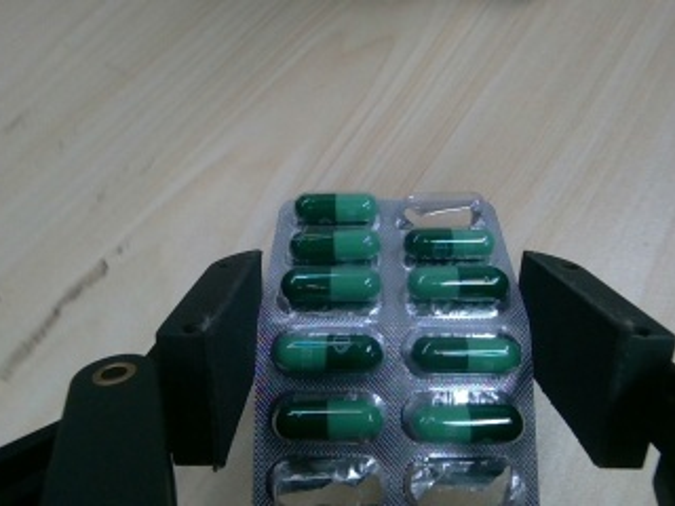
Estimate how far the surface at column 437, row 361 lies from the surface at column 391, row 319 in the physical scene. 1.1 cm.
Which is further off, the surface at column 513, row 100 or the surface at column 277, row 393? The surface at column 513, row 100.
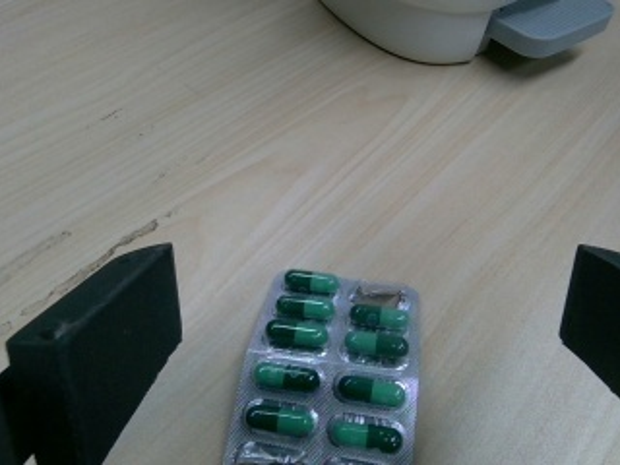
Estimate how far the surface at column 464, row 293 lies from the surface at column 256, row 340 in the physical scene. 8.2 cm.
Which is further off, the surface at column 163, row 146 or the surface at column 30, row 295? The surface at column 163, row 146.
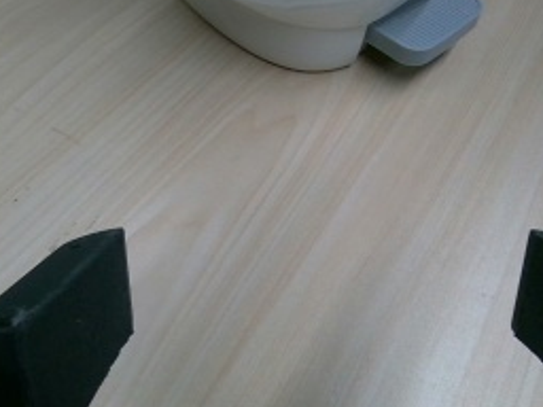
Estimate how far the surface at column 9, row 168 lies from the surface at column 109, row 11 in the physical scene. 12.3 cm.
